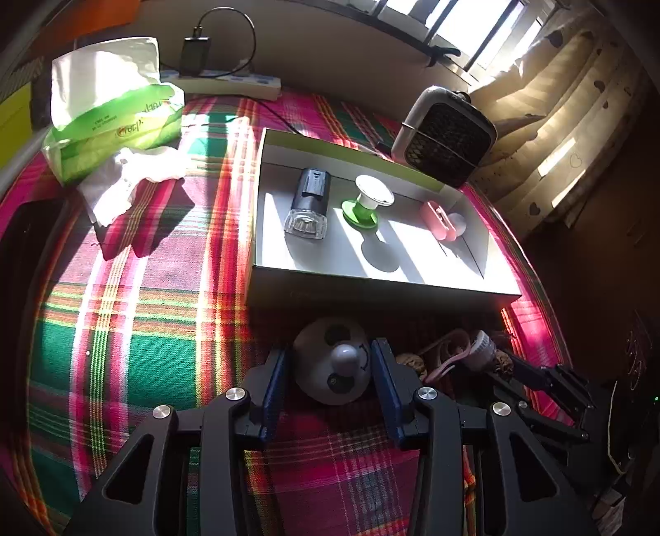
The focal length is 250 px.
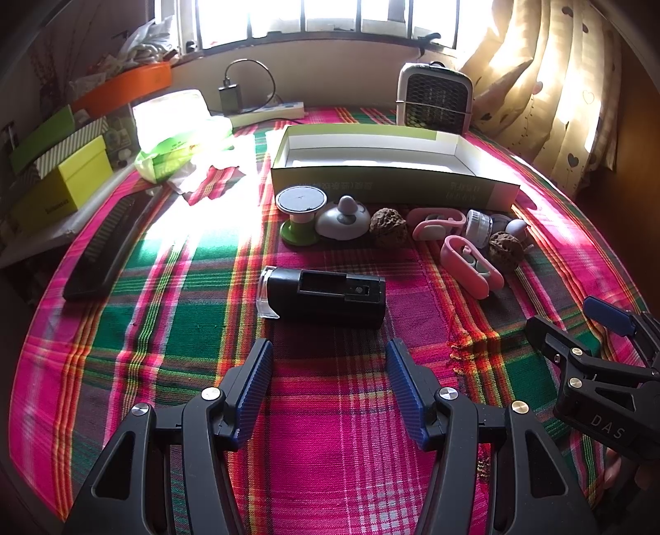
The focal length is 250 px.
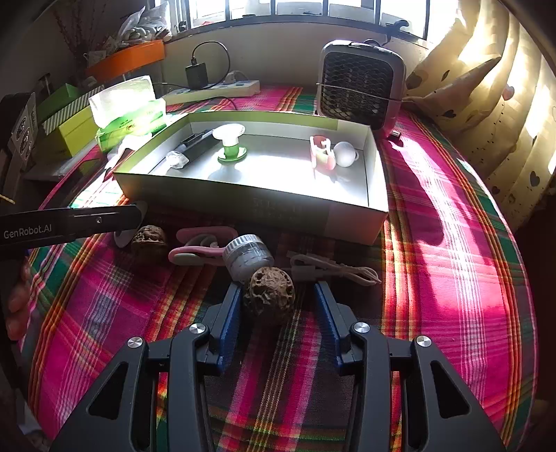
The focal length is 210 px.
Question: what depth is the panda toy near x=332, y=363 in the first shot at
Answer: Somewhere near 11.5 cm.

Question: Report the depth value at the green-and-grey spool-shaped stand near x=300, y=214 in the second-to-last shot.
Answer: Roughly 15.4 cm from the viewpoint.

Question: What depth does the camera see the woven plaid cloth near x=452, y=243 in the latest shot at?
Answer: Maybe 14.5 cm.

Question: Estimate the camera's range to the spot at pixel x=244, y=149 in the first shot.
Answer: Somewhere near 20.8 cm.

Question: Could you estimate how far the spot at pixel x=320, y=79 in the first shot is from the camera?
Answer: 42.5 cm or so.

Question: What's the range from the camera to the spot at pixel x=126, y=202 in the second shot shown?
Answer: Its depth is about 22.1 cm.

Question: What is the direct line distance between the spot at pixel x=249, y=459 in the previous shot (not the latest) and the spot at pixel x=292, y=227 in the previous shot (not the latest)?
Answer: Estimated: 14.5 cm.

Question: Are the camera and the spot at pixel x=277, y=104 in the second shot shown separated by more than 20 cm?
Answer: Yes.

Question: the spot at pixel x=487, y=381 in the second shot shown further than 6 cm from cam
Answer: Yes.

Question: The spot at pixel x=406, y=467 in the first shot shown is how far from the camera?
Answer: Looks like 11.1 cm.

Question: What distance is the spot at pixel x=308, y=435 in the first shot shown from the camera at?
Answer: Close to 10.7 cm.

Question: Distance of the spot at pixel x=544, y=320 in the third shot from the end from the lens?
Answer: It's about 27.0 cm away.

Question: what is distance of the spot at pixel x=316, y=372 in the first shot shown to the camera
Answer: That's 11.5 cm.

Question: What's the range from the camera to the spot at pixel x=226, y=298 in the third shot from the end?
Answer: Roughly 13.0 cm from the viewpoint.

